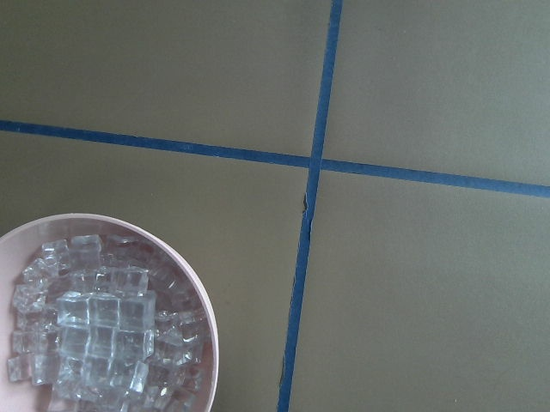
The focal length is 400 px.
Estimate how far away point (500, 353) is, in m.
0.357
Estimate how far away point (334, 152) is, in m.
0.371
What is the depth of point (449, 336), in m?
0.360
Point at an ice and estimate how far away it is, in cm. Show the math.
Location: (20, 364)
Edges: (19, 355), (19, 380)
Apparent span = 380 - 355 = 25 px
Physical span ≈ 2.0 cm
Depth = focal length × physical span / apparent span = 400 × 2.0 / 25 = 32.0 cm
